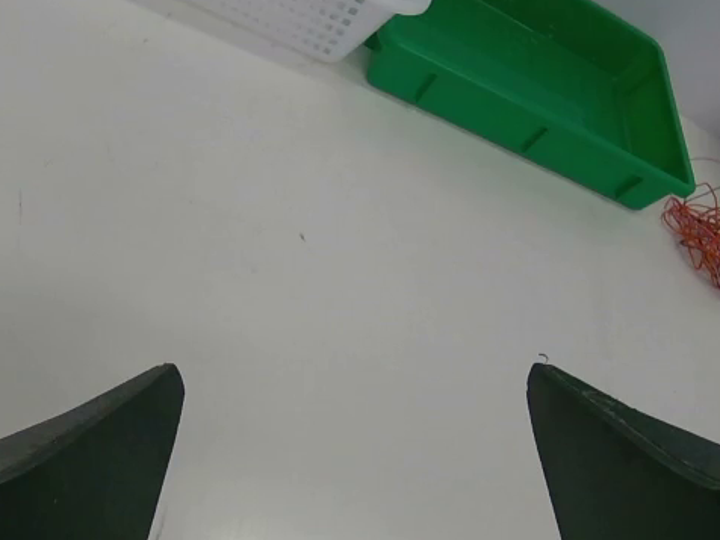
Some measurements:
- Say whether the spot at (521,100) sits closer to the lens than the spot at (454,536) does. Reply YES or NO.
- NO
- Is the spot at (646,265) less than 1.5 m from the camera? Reply YES or NO.
- YES
- Nearer to camera: the spot at (106,200), or the spot at (383,141)?
- the spot at (106,200)
- Report the depth value at the spot at (623,263).
- 0.603 m
